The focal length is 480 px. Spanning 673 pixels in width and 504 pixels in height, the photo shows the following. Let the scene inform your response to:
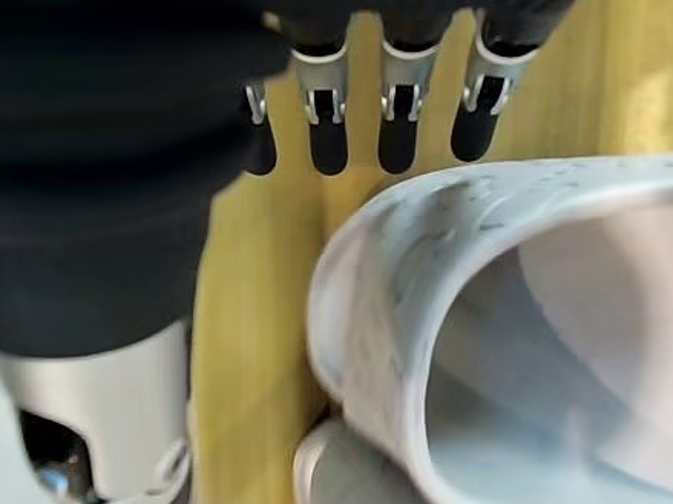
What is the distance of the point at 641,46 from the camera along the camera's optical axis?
0.188 metres

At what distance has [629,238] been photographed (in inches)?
6.03

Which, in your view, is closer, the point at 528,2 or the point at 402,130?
the point at 528,2

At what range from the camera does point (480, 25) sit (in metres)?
0.112

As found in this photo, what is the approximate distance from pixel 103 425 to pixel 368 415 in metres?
0.080

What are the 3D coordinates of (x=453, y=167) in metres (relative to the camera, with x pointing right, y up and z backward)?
(0.042, 0.031, -0.178)

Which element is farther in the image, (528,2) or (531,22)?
(531,22)

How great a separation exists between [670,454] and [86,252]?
0.562 feet

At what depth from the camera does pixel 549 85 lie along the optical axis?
0.643 ft

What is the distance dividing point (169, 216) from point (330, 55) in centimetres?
8.1

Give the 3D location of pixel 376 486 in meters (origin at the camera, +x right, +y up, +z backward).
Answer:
(0.012, -0.073, -0.149)

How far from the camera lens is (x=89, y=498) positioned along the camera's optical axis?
0.059 meters

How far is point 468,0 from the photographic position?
0.068 metres

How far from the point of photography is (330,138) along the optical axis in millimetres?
145

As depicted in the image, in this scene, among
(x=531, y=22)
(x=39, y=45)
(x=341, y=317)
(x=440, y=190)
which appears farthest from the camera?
(x=341, y=317)

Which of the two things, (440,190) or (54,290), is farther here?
(440,190)

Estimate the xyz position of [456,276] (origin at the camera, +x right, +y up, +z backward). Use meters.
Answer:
(0.026, -0.005, -0.105)

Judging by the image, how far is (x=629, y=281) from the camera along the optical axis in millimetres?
158

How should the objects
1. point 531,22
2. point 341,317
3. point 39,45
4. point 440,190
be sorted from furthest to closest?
point 341,317
point 440,190
point 531,22
point 39,45

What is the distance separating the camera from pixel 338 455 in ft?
0.565

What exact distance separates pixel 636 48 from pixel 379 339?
6.08 inches

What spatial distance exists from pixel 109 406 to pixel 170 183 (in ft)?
0.092

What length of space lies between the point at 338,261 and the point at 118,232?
124 millimetres
